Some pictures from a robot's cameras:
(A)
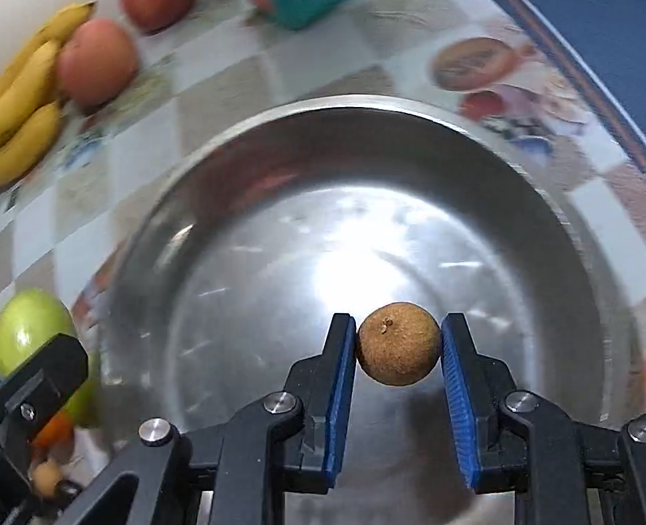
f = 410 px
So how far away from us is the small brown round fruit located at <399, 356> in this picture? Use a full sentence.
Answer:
The distance from the camera to the small brown round fruit located at <399, 356> is 10.9 cm.
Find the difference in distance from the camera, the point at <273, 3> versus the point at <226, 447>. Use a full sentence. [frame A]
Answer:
The extra depth of the point at <273, 3> over the point at <226, 447> is 15.9 cm.
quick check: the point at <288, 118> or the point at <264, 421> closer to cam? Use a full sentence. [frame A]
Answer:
In the depth comparison of the point at <288, 118> and the point at <264, 421>, the closer one is the point at <264, 421>.
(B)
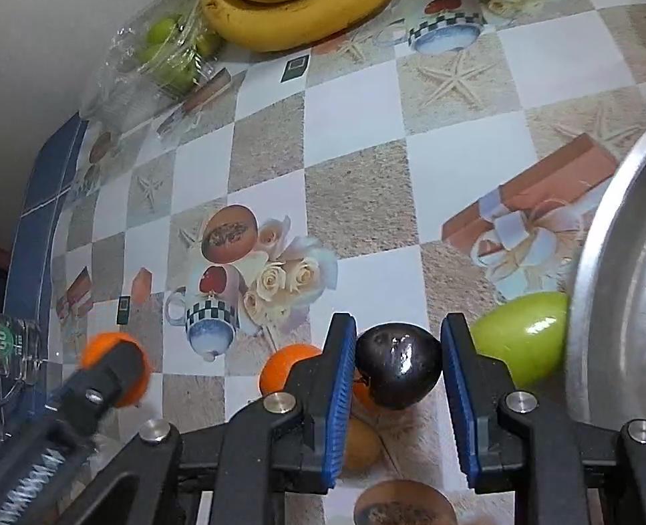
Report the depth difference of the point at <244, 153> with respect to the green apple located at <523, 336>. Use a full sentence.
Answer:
The distance from the camera to the point at <244, 153> exceeds that to the green apple located at <523, 336> by 14.8 cm.
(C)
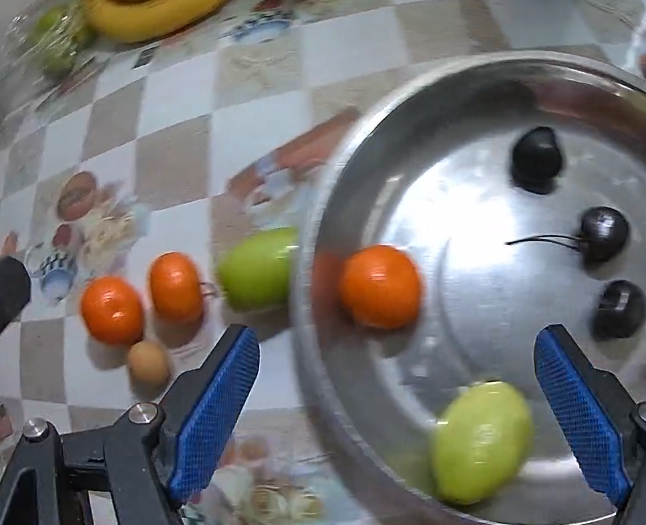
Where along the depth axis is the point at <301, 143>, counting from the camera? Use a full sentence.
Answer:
The point at <301, 143> lies at roughly 23.2 cm from the camera.
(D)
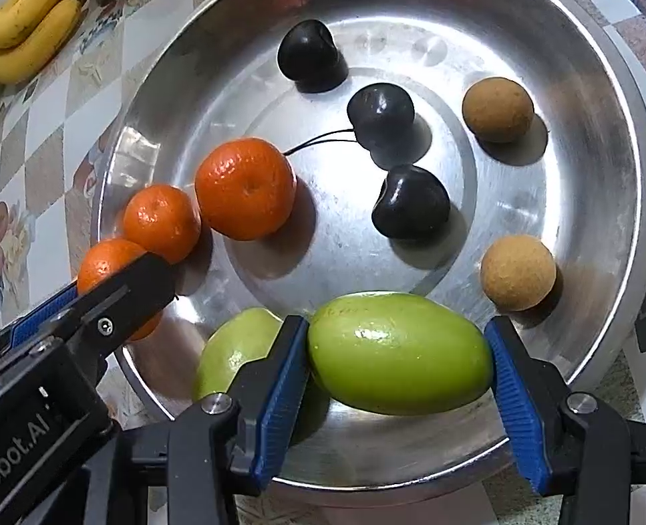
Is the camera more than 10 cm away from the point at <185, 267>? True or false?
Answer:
True.
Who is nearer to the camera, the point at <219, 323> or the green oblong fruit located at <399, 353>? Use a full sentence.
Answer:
Measured from the camera, the closer of the point at <219, 323> and the green oblong fruit located at <399, 353> is the green oblong fruit located at <399, 353>.
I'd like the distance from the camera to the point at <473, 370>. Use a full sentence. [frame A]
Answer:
The camera sees the point at <473, 370> at a depth of 8.9 cm.
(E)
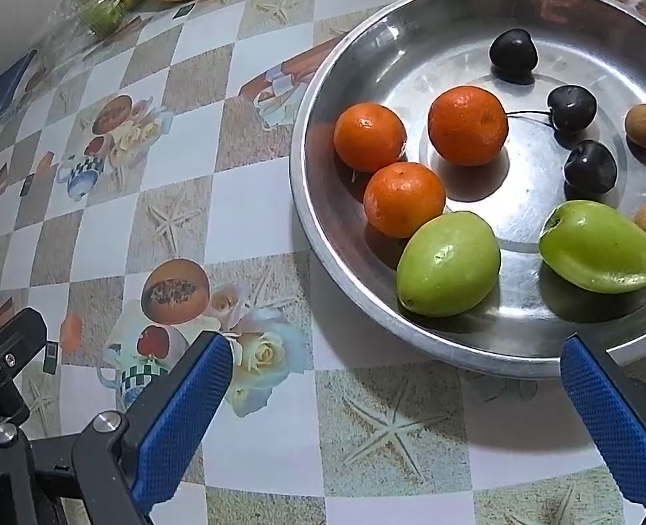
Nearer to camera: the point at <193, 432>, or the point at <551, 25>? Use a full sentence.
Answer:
Depth-wise, of the point at <193, 432> and the point at <551, 25>, the nearer is the point at <193, 432>.
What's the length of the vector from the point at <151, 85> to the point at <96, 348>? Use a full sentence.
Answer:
The distance of the point at <151, 85> from the point at <96, 348> is about 22.0 cm.
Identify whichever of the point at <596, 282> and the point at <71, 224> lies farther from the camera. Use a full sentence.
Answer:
Depth comparison of the point at <596, 282> and the point at <71, 224>: the farther is the point at <71, 224>.
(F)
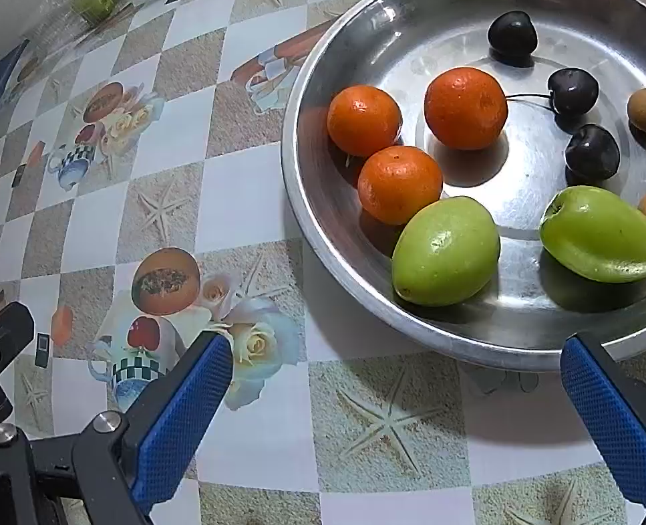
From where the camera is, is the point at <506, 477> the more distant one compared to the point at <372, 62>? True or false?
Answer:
False.
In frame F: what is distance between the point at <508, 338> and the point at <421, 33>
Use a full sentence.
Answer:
The point at <421, 33> lies at a distance from the point at <508, 338> of about 18.4 cm.
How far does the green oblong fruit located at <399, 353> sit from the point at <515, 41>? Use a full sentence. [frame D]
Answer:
The vector from the point at <515, 41> to the green oblong fruit located at <399, 353> has a length of 12.8 cm.
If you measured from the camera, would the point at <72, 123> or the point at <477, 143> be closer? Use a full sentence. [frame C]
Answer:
Of the two, the point at <72, 123> and the point at <477, 143>, the one nearest the camera is the point at <477, 143>.
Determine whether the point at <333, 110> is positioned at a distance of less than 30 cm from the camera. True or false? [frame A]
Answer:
True.
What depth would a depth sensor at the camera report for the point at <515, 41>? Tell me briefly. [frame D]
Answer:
The depth of the point at <515, 41> is 13.3 cm.
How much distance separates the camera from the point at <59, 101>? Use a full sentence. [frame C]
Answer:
Looking through the camera, the point at <59, 101> is about 32.7 cm away.
